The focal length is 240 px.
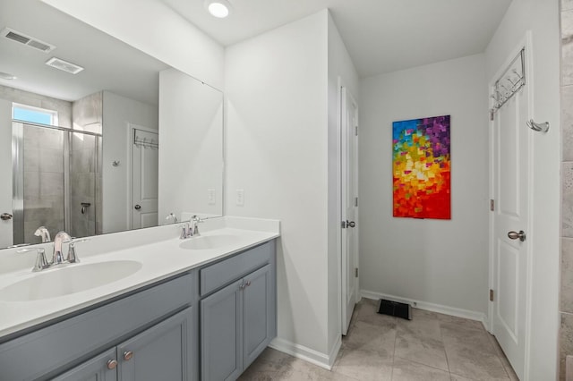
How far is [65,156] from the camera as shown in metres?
1.24

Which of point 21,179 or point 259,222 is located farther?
point 259,222

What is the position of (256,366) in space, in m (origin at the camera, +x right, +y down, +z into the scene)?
(-0.21, 1.21, 1.67)

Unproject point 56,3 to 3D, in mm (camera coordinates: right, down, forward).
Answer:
(-1099, -898, 1161)

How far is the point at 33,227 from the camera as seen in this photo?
113cm

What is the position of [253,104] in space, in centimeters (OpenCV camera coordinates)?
(-26, -70, 196)

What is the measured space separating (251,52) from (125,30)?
0.88 meters

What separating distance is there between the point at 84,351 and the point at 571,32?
2.41 metres

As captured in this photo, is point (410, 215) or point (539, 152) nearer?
point (539, 152)

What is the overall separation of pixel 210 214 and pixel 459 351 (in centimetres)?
220

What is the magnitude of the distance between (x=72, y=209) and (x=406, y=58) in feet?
9.41

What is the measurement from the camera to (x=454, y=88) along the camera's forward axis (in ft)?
7.73

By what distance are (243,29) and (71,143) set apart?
1421 mm

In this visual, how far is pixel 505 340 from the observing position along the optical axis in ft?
5.76

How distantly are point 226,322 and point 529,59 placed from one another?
229cm

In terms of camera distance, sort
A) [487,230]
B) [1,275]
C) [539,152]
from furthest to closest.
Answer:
[487,230] > [539,152] > [1,275]

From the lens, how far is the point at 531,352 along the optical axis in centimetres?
138

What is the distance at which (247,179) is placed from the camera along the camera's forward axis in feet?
6.52

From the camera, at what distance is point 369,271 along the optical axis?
2746mm

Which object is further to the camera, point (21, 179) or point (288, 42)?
point (288, 42)

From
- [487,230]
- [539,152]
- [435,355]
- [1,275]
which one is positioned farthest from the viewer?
[487,230]

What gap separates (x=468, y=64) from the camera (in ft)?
7.52

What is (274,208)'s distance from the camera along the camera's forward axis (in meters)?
1.87
